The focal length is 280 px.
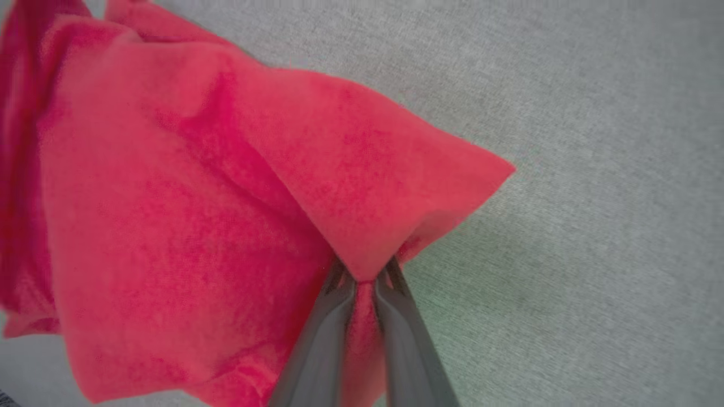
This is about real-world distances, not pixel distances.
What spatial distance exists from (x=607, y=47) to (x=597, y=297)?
0.142 metres

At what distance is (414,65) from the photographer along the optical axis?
0.150m

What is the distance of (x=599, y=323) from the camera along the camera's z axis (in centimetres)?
13.6

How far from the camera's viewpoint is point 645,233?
0.463 ft

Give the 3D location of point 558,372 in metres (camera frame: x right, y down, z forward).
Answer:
(0.098, 0.084, 0.134)

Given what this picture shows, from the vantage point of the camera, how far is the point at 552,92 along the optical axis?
5.89 inches

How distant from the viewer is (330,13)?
0.510ft

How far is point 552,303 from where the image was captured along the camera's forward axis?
137mm

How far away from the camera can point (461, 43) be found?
153mm

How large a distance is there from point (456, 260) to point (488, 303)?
0.026 meters

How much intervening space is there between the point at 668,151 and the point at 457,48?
0.131m

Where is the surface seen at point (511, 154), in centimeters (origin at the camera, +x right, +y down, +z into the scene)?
(7.8, -2.5, 14.4)

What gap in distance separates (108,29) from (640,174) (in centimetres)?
27.7

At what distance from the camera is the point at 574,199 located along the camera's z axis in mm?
142

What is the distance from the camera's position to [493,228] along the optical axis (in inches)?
5.52

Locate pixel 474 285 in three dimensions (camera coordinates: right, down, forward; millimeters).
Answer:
(56, 41, 138)

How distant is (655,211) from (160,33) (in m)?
0.278
